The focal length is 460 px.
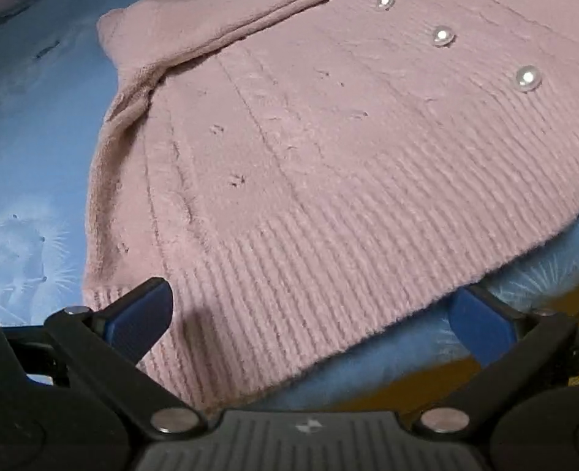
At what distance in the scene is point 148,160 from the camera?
0.26m

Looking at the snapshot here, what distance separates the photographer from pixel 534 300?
145 mm

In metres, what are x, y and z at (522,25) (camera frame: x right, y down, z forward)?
(0.126, -0.111, 0.206)

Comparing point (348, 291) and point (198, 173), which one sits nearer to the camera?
point (348, 291)

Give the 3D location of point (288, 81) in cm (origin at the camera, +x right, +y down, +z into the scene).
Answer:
(-0.1, -9.1, 26.1)

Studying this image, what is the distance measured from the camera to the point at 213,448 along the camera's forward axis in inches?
2.34

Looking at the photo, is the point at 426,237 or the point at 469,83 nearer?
the point at 426,237

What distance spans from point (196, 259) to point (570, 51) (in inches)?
8.06

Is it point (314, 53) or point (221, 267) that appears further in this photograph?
point (314, 53)

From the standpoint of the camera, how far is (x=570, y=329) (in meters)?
0.09

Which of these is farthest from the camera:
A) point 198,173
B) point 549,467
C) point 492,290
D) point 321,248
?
point 198,173

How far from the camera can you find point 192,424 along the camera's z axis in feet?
0.21

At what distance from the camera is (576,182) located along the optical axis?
14.6 centimetres

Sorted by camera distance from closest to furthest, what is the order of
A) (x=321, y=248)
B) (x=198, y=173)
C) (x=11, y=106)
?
(x=321, y=248) → (x=198, y=173) → (x=11, y=106)

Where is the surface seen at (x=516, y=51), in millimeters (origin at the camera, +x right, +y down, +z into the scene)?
(113, -89, 195)

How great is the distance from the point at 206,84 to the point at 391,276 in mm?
203

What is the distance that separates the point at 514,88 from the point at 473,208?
2.66 inches

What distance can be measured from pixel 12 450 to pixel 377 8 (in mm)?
296

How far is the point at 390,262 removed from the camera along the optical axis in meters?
0.16

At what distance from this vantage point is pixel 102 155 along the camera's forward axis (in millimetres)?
266

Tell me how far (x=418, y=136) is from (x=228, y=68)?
162 mm

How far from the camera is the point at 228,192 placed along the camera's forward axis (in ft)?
0.72

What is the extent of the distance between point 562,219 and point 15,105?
56.2cm
